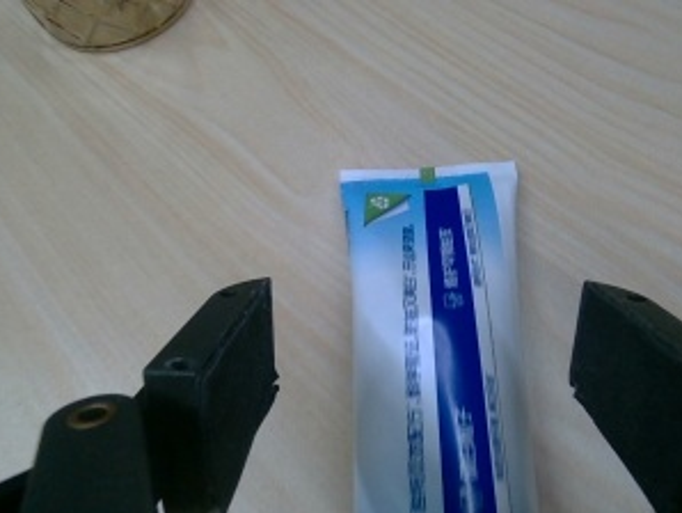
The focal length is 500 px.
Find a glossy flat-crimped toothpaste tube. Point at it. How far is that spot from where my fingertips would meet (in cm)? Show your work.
Where the fingertips would meet: pixel (413, 303), depth ≈ 11.2 cm
Glossy flat-crimped toothpaste tube: pixel (451, 209), depth ≈ 15.2 cm
Ahead = object depth - fingertip depth = 15.2 - 11.2 = 4.0 cm
Right of the fingertips ≈ 1.5 cm
Down from the fingertips ≈ -2.6 cm
Distance = √(ahead² + right² + down²) = √(4.0² + 1.5² + (-2.6)²) = 5.0 cm
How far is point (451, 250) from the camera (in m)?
0.142
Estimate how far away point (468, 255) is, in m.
0.142
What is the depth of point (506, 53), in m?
0.198
